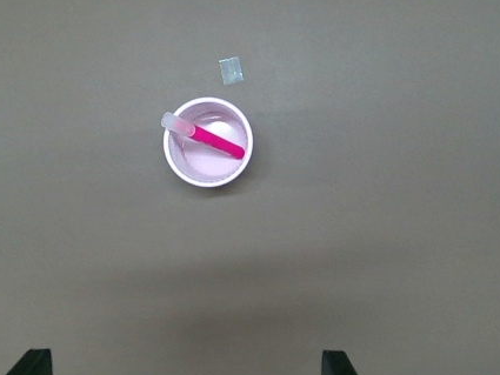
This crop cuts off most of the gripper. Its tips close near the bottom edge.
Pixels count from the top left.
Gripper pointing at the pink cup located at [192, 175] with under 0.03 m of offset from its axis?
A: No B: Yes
A
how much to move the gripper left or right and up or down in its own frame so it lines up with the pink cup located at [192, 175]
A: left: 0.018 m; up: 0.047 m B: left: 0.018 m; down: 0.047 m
A
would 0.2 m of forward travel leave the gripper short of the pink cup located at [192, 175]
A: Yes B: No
A
